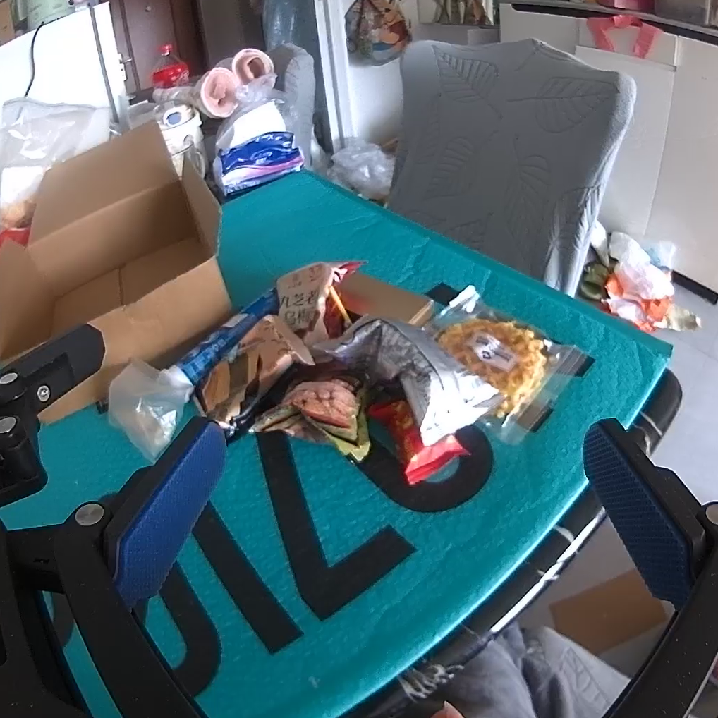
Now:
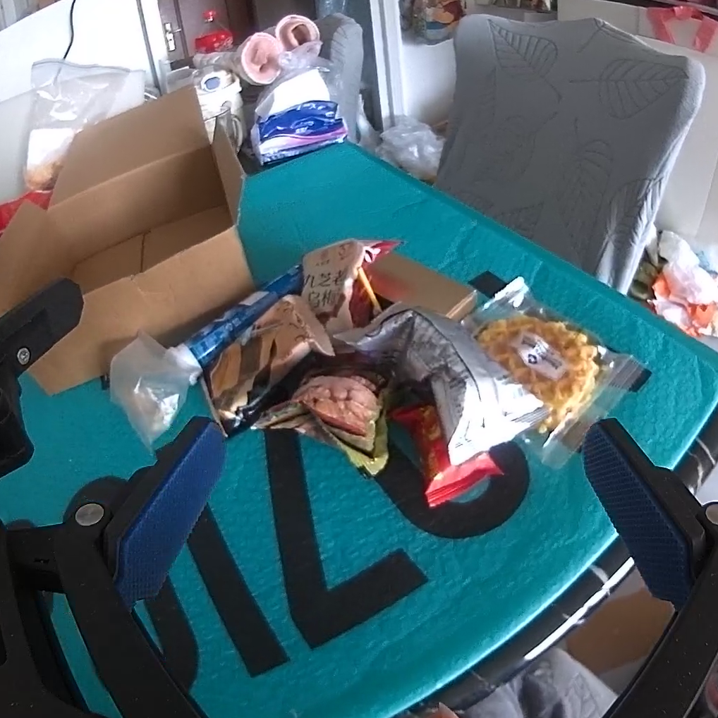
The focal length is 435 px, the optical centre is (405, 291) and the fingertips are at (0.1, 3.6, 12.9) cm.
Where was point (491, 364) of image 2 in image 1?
[450, 360]
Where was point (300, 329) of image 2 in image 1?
[282, 344]
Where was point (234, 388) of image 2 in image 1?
[226, 401]
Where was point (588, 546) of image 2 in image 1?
[550, 509]
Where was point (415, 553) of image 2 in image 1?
[401, 528]
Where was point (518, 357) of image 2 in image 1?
[474, 354]
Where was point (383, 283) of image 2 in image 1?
[351, 299]
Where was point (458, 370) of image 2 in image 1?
[423, 366]
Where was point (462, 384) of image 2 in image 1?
[427, 378]
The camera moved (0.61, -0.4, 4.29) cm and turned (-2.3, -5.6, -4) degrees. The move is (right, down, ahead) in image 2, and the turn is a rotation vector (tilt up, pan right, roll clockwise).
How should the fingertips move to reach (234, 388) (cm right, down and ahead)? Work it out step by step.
In image 1: (226, 401)
Lens distortion: too large to triangulate
Depth by eye ~ 27.1 cm
Right of the camera ~ -11.5 cm
Down from the camera ~ 6.5 cm
Offset = (right, down, depth) - fingertips = (-11.5, 6.5, 27.1) - (0.1, 3.6, 12.9) = (-11.6, 2.9, 14.2) cm
Between the fingers? no
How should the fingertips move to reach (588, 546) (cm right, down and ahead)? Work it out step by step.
In image 1: (550, 509)
Lens distortion: too large to triangulate
Depth by eye ~ 18.7 cm
Right of the camera ~ 9.7 cm
Down from the camera ~ 13.5 cm
Offset = (right, down, depth) - fingertips = (9.7, 13.5, 18.7) - (0.1, 3.6, 12.9) = (9.6, 9.9, 5.8) cm
Between the fingers? no
